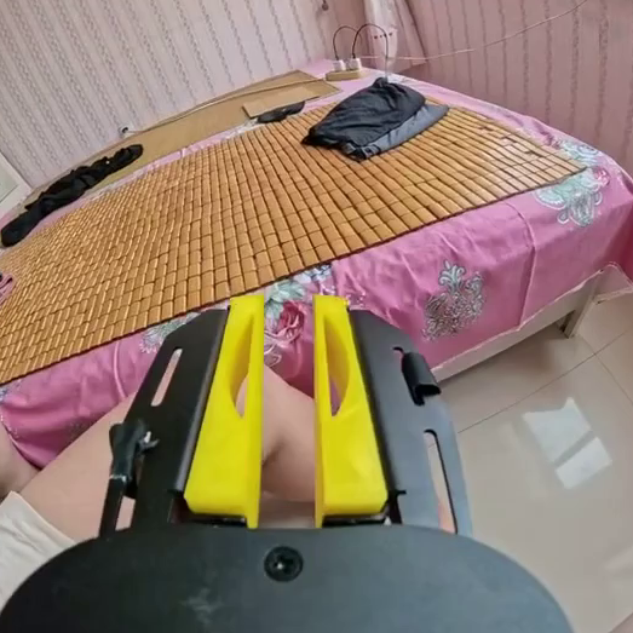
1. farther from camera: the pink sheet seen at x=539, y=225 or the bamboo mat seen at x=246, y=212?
Of the pink sheet seen at x=539, y=225 and the bamboo mat seen at x=246, y=212, the more distant from the viewpoint is the bamboo mat.
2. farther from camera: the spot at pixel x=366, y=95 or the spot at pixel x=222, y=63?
Of the spot at pixel x=366, y=95 and the spot at pixel x=222, y=63, the more distant from the viewpoint is the spot at pixel x=222, y=63.
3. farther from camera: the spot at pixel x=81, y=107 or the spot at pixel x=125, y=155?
Of the spot at pixel x=81, y=107 and the spot at pixel x=125, y=155, the more distant from the viewpoint is the spot at pixel x=81, y=107.
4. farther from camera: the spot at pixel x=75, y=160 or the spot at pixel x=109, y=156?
Of the spot at pixel x=75, y=160 and the spot at pixel x=109, y=156, the more distant from the viewpoint is the spot at pixel x=75, y=160.
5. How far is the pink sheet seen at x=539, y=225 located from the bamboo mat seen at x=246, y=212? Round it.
The bamboo mat seen at x=246, y=212 lies at a distance from the pink sheet seen at x=539, y=225 of about 0.5 m.
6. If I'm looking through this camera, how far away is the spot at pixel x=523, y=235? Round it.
The distance from the camera to the spot at pixel x=523, y=235 is 0.5 m.
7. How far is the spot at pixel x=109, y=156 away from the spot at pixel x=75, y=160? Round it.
Straight-line distance, the spot at pixel x=109, y=156 to the spot at pixel x=75, y=160: 0.6 m.
